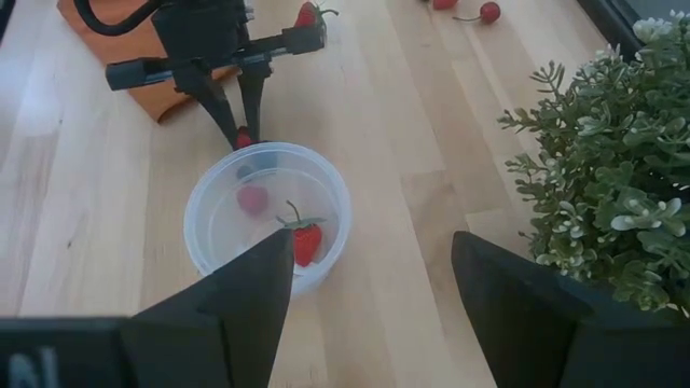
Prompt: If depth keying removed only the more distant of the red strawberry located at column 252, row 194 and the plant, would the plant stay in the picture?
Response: yes

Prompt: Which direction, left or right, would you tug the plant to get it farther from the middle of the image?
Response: right

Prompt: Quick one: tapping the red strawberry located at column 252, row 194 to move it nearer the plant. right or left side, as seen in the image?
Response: left

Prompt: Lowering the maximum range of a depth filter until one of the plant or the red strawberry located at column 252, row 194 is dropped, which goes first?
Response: the red strawberry

